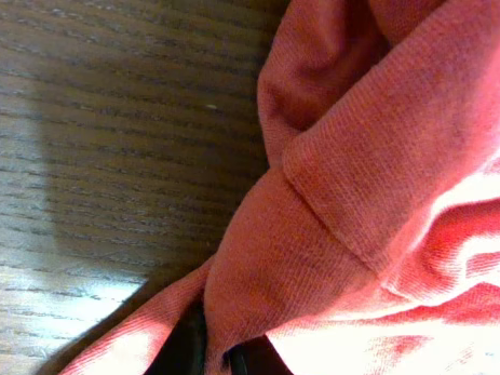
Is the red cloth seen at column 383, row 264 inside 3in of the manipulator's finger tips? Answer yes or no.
Yes.
